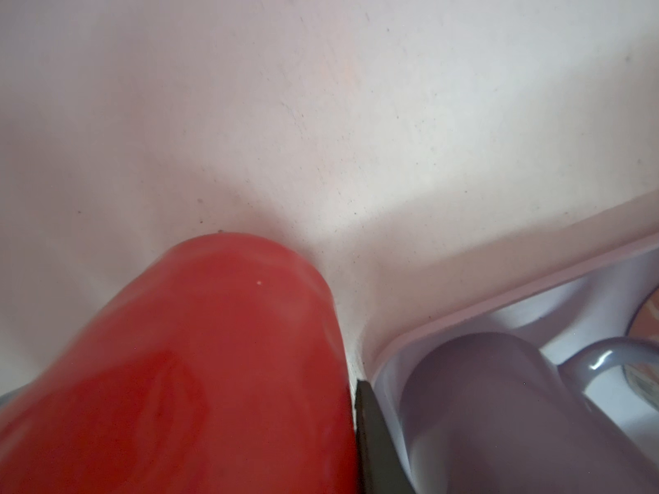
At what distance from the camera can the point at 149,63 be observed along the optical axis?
0.395 ft

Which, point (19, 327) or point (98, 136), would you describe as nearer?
point (98, 136)

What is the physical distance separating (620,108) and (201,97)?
0.596ft

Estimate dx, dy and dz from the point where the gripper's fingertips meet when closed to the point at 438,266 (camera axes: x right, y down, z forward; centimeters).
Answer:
(5.0, -4.1, 3.9)

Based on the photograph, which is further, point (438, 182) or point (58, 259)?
point (58, 259)

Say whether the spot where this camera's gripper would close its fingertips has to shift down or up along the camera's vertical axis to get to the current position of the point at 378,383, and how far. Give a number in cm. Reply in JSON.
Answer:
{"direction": "down", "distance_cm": 1.9}

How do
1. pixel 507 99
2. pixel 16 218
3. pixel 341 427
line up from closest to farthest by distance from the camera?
pixel 341 427, pixel 507 99, pixel 16 218

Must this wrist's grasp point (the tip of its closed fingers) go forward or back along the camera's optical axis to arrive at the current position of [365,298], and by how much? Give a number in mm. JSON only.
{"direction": "forward", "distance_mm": 47}

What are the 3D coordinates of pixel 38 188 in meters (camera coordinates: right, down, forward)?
(-0.136, -0.026, 0.137)

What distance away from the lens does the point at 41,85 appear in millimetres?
126

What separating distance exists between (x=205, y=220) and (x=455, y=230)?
0.120 m

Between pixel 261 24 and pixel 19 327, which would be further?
pixel 19 327

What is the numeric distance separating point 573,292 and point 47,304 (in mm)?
267

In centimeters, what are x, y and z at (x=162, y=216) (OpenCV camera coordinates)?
(-8.0, -1.4, 13.7)

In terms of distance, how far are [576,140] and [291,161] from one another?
127 mm

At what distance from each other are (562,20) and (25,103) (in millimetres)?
230

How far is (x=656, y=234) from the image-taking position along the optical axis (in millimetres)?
121

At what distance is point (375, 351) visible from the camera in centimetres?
14.9

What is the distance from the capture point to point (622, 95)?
0.111 metres

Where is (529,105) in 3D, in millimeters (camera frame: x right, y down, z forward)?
(87, -57, 114)

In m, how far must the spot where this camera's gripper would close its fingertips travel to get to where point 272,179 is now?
0.091

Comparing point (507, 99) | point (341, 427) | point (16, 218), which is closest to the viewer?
point (341, 427)

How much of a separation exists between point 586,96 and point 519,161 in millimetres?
36

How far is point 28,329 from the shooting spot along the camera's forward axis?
6.15 inches

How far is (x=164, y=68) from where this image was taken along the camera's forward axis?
0.120 meters

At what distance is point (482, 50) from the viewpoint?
110mm

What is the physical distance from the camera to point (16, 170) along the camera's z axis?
13.5 centimetres
